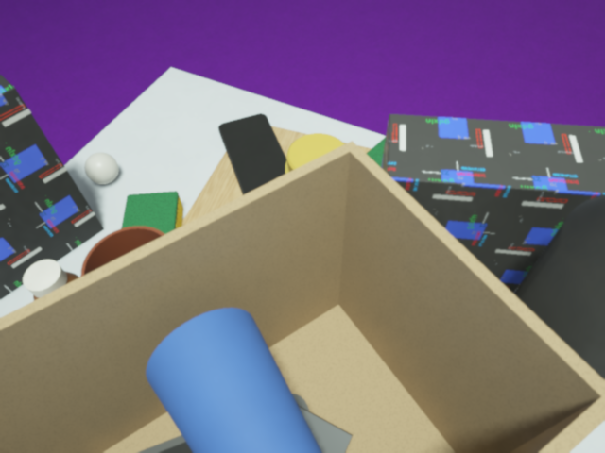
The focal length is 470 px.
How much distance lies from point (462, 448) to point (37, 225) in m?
0.446

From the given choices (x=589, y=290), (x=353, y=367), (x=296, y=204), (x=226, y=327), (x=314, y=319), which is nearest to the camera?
(x=589, y=290)

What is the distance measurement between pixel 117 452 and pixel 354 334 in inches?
9.18

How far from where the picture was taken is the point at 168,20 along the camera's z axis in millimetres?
2159

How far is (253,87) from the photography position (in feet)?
6.095

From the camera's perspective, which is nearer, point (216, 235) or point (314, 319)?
point (216, 235)

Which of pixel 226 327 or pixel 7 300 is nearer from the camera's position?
pixel 226 327

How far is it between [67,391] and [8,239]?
226 millimetres

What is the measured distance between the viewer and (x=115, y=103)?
182.4 cm

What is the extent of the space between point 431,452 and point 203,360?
240mm

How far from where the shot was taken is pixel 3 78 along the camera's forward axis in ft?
1.293

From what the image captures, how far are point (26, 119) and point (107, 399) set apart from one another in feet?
0.812

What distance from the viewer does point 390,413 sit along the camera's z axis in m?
0.415

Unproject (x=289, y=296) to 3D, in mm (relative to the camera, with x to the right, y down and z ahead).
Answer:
(-11, 60, 401)

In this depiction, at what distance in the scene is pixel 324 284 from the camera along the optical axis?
42.5 cm

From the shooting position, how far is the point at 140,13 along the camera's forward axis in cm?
219.8

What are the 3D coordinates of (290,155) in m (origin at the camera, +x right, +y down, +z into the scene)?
(-0.011, -0.068, 0.449)

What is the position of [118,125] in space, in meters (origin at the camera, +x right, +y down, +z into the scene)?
(-0.254, -0.139, 0.653)

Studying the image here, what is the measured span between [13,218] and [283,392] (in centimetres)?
34.2

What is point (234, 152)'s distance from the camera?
60.3 cm

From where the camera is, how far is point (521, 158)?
308mm

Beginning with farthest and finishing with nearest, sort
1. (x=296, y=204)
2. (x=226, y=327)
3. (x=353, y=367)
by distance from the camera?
1. (x=353, y=367)
2. (x=296, y=204)
3. (x=226, y=327)
